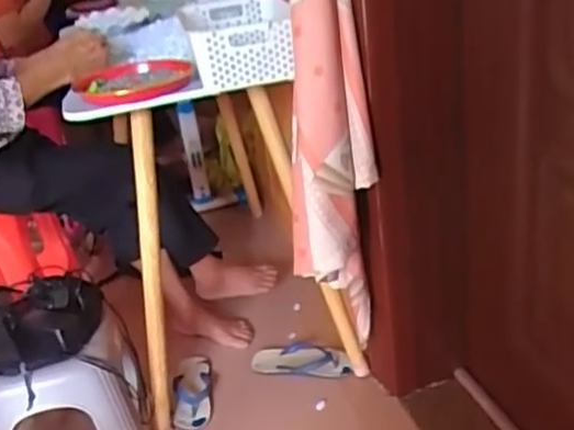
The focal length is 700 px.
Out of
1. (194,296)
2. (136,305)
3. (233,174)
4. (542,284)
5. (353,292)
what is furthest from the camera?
(233,174)

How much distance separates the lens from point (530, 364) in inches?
55.18

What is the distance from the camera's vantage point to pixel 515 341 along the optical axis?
1.467 meters

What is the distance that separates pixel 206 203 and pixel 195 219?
2.445 ft

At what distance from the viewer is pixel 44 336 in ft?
4.309

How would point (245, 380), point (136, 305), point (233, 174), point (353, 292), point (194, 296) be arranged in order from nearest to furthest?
point (353, 292) → point (245, 380) → point (194, 296) → point (136, 305) → point (233, 174)

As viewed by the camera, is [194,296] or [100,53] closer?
[100,53]

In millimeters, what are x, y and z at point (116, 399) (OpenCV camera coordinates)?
(-326, 355, 1348)

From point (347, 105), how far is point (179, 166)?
1.418m

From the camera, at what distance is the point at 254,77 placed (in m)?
1.254

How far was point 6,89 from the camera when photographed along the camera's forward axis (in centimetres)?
132.1

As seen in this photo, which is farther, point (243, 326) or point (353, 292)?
point (243, 326)

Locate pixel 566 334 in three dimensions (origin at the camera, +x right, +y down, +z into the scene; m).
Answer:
(0.503, 0.214, 1.240)

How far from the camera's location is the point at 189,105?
234.8 cm

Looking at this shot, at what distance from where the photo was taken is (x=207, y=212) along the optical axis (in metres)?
2.471

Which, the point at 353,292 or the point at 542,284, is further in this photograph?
the point at 353,292

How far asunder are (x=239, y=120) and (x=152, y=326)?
101.3cm

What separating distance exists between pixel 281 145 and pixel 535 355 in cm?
66.7

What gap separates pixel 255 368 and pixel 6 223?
26.21 inches

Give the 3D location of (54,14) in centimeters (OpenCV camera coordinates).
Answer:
(-71.9, -62.0, 217.8)

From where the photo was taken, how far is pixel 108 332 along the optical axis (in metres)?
1.355

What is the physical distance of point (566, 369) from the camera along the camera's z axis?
49.79 inches

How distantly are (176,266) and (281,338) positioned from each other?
33.5 centimetres
